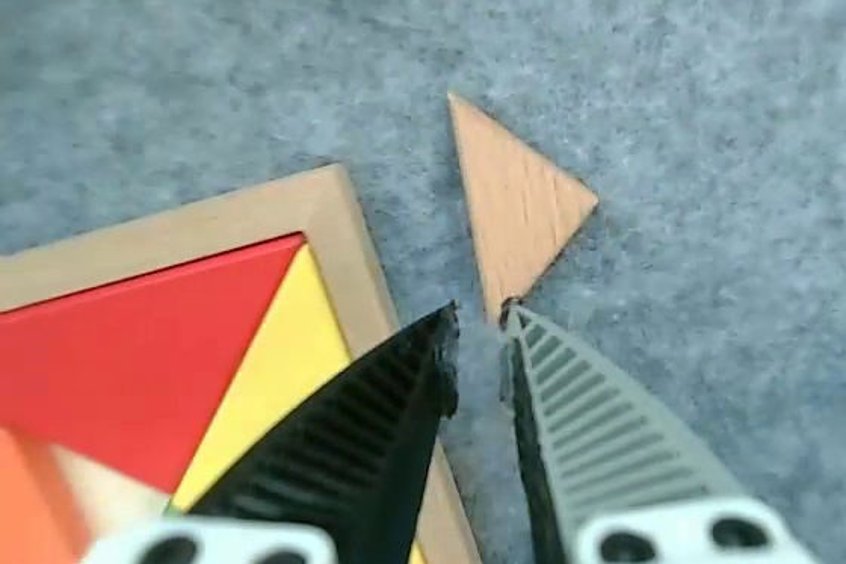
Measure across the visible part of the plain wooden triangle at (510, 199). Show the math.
Actual size ≈ 2.3 cm
Edge pixels: (467, 208), (585, 186)
Apparent size = √((585 − 467)² + (208 − 186)²) = 120 px
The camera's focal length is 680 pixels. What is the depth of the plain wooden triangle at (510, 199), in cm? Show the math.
Distance = focal length × actual size ÷ apparent size = 680 × 2.3 ÷ 120 = 13.0 cm
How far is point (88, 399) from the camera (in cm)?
14.3
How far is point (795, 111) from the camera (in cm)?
13.1
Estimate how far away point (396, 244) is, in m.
0.141
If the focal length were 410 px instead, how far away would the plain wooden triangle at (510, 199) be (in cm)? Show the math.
Distance = focal length × actual size ÷ apparent size = 410 × 2.3 ÷ 120 = 7.9 cm
